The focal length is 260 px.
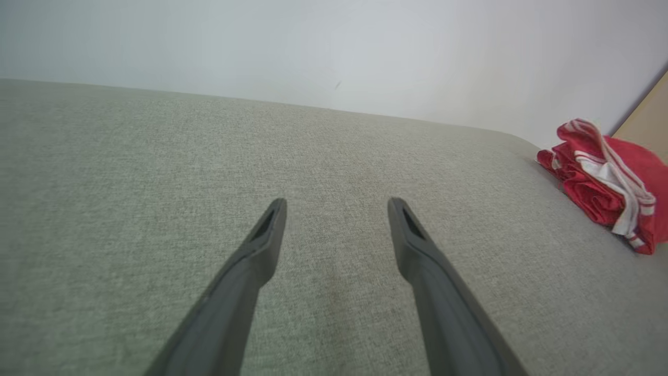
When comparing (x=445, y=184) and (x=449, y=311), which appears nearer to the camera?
(x=449, y=311)

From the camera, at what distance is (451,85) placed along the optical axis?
57.8 cm

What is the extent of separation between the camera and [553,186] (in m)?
0.34

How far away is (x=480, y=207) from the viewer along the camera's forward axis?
23.8cm

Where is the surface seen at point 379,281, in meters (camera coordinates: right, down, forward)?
(0.028, 0.056, 0.145)

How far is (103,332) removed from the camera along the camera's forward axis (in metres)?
0.09

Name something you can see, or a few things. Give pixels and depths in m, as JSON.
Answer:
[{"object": "wall", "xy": [313, 42], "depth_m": 0.447}]

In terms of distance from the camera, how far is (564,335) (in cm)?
14.6

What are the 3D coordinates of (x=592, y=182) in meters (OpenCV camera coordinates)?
(0.314, 0.000, 0.290)

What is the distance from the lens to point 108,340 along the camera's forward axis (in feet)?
0.30

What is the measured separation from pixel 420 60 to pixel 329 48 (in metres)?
0.20

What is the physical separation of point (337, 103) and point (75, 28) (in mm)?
426

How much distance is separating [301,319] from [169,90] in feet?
1.48

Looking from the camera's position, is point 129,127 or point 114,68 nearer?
point 129,127

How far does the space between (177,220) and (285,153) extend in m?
0.10

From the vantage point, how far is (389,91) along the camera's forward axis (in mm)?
547

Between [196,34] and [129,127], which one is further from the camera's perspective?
[196,34]

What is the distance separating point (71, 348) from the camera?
0.09 m
